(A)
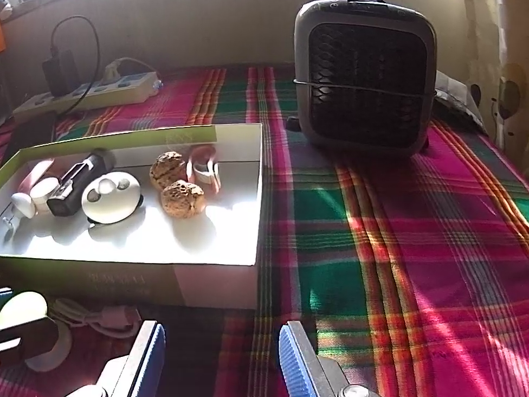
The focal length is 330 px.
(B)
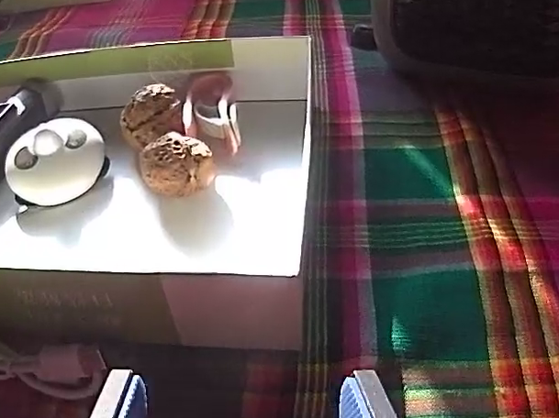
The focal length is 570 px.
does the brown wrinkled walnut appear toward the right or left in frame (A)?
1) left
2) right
1)

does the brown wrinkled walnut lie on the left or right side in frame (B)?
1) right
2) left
2)

